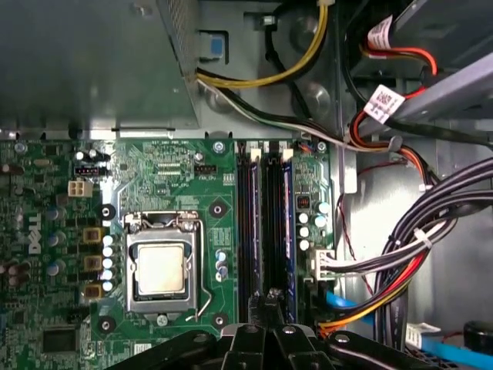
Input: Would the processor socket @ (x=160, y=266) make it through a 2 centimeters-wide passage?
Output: no
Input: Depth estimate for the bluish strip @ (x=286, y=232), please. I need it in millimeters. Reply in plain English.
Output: Looking through the camera, the bluish strip @ (x=286, y=232) is about 198 millimeters away.
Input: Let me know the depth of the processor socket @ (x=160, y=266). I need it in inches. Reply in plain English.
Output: The distance between the lens and the processor socket @ (x=160, y=266) is 7.9 inches.
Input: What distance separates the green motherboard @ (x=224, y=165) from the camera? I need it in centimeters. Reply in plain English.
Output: The camera is separated from the green motherboard @ (x=224, y=165) by 21.4 centimeters.
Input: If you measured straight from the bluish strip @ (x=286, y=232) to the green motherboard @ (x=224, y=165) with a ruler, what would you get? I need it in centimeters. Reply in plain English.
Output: From the bluish strip @ (x=286, y=232) to the green motherboard @ (x=224, y=165) it is 6.3 centimeters.
